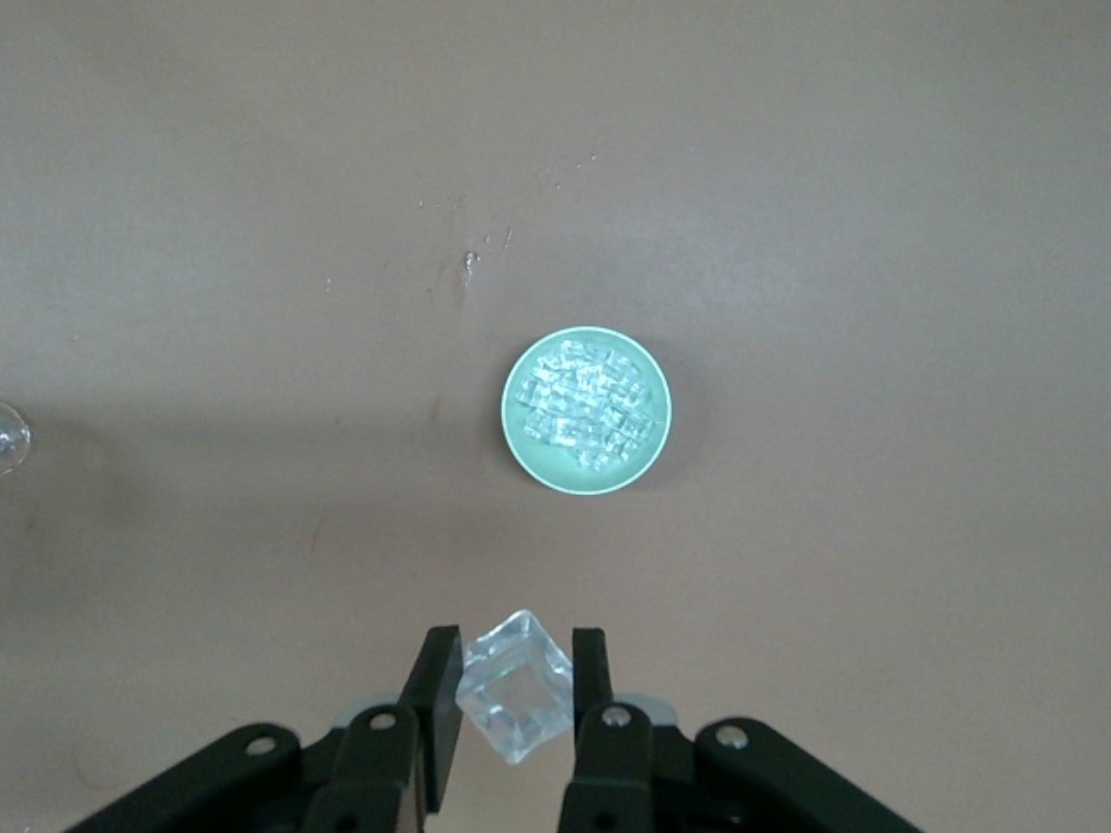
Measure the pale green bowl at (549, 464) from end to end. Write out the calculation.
Real span ≈ 13.7 cm
Edges: (502, 411), (670, 411)
Span in the image = 670 - 502 = 168 px
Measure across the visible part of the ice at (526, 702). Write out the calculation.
Real span ≈ 3.2 cm
Edges: (483, 637), (551, 738)
Span in the image = √((551 - 483)² + (738 - 637)²) = 122 px
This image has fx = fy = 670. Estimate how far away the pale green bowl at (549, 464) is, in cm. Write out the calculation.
Distance = focal length · real span / span in the image = 670 · 13.7 / 168 = 54.6 cm
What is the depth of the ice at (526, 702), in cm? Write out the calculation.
Distance = focal length · real span / span in the image = 670 · 3.2 / 122 = 17.6 cm
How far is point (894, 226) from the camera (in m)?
0.557
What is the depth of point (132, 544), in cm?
61.5
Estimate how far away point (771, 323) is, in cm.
57.1
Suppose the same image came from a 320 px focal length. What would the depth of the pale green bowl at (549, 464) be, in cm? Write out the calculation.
Distance = focal length · real span / span in the image = 320 · 13.7 / 168 = 26.1 cm
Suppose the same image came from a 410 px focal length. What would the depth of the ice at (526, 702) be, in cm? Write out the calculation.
Distance = focal length · real span / span in the image = 410 · 3.2 / 122 = 10.8 cm
